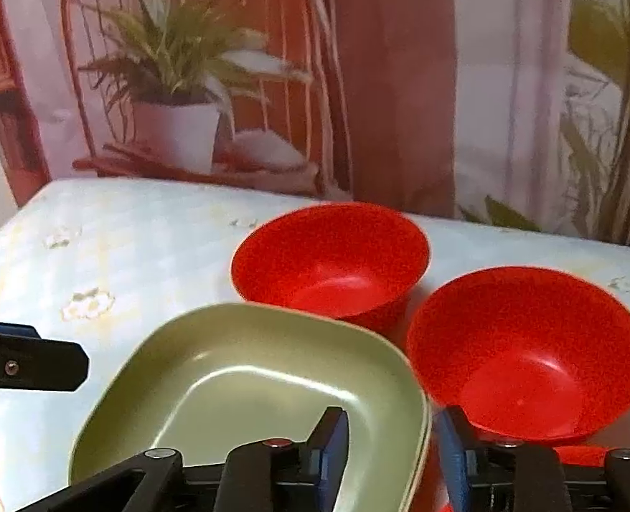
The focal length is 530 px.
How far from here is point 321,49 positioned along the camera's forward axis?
1.549ft

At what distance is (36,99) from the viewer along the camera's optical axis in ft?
2.379

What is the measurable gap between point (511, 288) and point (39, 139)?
776 mm

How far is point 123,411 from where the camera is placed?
0.243m

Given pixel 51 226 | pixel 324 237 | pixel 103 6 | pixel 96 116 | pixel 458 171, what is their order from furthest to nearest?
pixel 96 116
pixel 103 6
pixel 51 226
pixel 458 171
pixel 324 237

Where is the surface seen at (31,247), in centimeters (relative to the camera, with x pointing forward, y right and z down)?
(48.7, -28.8, -1.2)

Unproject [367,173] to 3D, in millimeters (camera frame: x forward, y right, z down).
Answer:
(537, 52, -84)

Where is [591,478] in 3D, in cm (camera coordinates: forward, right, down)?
(7.9, 4.8, 3.9)

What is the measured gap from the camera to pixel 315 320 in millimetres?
265

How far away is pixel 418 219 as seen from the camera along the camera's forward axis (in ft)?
1.457

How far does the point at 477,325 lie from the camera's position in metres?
0.278

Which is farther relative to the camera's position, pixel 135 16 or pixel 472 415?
pixel 135 16

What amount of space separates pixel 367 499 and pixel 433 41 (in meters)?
0.361

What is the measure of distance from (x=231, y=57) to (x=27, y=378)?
0.405 m

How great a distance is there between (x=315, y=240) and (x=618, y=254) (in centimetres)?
23.1

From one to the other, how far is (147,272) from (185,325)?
159mm

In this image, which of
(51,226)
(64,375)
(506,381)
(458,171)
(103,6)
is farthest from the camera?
(103,6)

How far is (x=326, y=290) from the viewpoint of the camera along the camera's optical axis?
354mm

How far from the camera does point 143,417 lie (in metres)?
0.255

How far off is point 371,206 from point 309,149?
0.728 ft

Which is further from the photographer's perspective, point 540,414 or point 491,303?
point 491,303

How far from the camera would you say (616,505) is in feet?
0.229

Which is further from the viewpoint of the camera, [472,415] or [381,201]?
[381,201]
